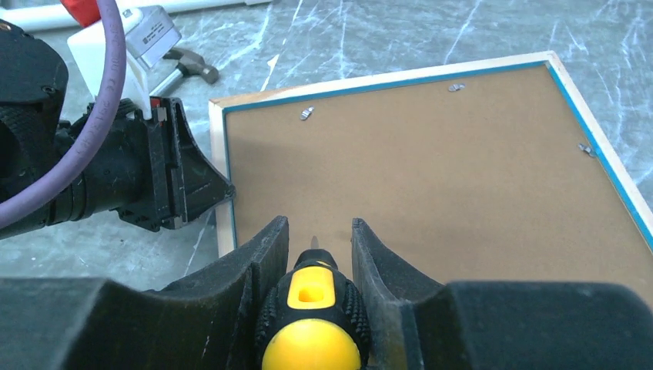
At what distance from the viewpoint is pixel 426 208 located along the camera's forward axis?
34.5cm

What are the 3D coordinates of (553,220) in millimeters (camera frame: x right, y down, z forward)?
(229, 39, 344)

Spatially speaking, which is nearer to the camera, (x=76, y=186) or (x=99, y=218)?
(x=76, y=186)

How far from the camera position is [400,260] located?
0.312ft

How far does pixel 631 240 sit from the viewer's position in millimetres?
344

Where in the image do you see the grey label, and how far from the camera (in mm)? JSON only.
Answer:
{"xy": [152, 32], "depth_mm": 223}

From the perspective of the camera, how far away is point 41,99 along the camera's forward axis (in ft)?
0.45

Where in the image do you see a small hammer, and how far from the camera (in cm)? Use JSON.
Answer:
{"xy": [192, 66], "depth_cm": 40.4}

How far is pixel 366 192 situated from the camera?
0.35 meters

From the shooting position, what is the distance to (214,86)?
16.21 inches

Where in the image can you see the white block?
(99, 54)

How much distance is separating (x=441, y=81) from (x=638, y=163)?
0.24 metres

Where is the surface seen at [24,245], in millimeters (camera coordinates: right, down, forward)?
(-308, 62, 330)

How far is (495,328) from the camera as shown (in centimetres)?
3.0

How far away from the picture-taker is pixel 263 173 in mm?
361

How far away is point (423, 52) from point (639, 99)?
0.28m

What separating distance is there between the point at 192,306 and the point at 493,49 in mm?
505

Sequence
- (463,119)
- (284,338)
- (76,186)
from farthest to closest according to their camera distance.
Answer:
(463,119) > (76,186) > (284,338)

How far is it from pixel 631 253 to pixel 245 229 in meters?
0.40

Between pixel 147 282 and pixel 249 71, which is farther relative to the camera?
pixel 249 71
